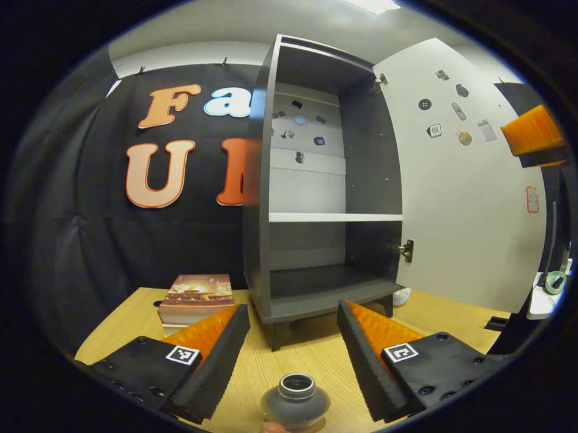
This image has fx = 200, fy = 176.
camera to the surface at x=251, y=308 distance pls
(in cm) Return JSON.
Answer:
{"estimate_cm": 56.6}
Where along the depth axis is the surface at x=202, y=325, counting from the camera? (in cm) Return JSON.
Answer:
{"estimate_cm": 10.0}
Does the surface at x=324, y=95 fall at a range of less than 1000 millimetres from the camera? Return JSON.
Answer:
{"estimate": true}
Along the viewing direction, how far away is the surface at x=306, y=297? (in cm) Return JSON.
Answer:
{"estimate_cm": 40.4}
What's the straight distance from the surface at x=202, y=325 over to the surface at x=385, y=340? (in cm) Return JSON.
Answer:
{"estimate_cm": 11.3}
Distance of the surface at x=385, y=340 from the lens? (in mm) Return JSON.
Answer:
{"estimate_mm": 77}
